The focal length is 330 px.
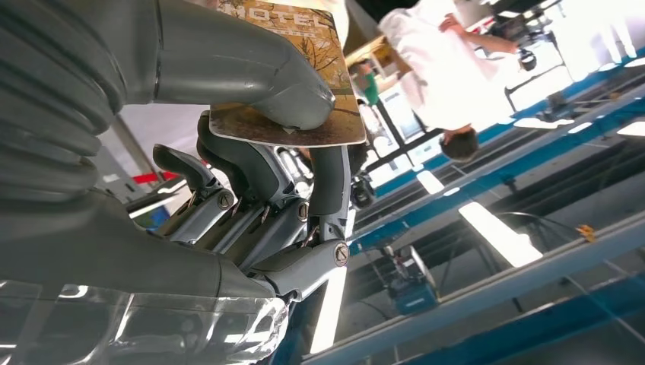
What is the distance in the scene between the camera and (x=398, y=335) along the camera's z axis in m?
2.180

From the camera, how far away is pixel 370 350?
222.9 centimetres
